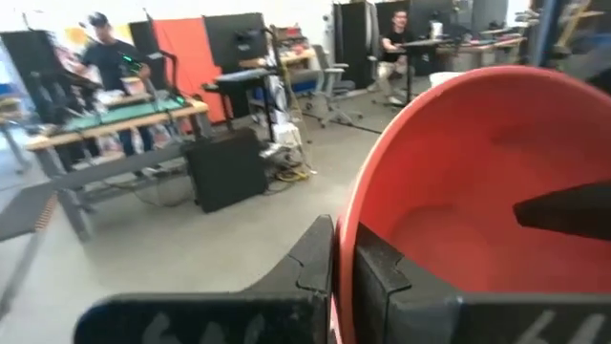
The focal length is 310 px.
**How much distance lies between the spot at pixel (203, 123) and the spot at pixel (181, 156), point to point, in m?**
around 0.352m

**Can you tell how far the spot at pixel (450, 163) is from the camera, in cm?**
around 14.2cm

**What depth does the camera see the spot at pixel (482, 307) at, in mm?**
around 35mm

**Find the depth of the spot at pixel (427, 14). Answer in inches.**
around 166.8in

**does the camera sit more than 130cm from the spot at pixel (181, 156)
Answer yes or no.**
yes

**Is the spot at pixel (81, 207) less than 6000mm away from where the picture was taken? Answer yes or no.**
yes

